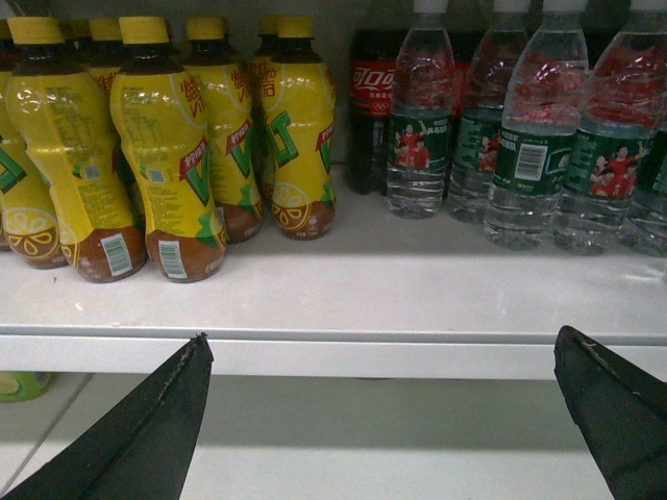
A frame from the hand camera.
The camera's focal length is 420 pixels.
> please estimate depth for the spot at pixel (441, 442)
I need it in m. Number only.
0.524
> What is the distance between the camera and the spot at pixel (181, 383)? I need it in m. Number only.
0.082
> Could you tell me how far apart the spot at pixel (536, 88) and the spot at pixel (511, 332) really are? I need it in m. Number only.
0.209
> Is the spot at pixel (511, 332) less than 0.22 metres out from the lens?
no
> Report the depth value at the spot at pixel (536, 88). I need it in m. Number only.
0.355
> The spot at pixel (598, 313) — depth? I need it in m. Number only.
0.343
> how far apart the spot at pixel (598, 313) and the spot at pixel (199, 99)
I need it in m. Number only.
0.362
> Give the depth of the spot at pixel (99, 28) relative to the camera. I need it in m. Number only.
0.331
